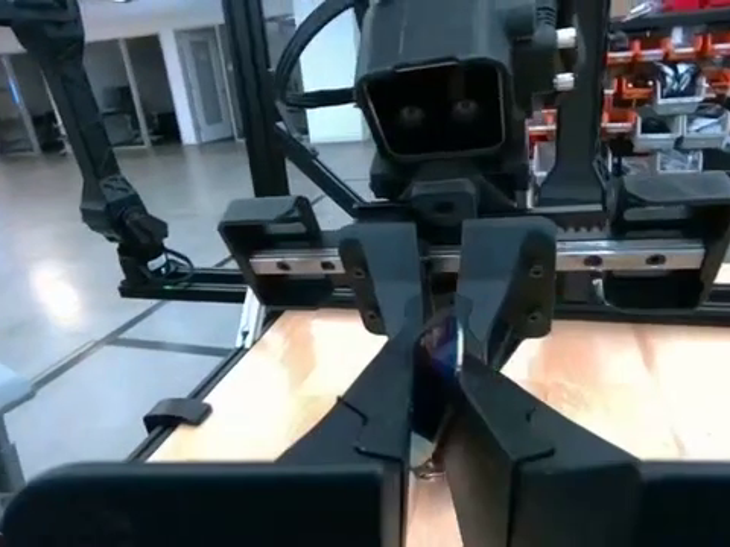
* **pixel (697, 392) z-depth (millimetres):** 418
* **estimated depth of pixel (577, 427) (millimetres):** 66
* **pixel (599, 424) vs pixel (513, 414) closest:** pixel (513, 414)
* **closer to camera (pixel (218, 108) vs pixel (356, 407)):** pixel (356, 407)
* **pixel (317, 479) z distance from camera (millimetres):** 35
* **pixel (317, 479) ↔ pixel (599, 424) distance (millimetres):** 424
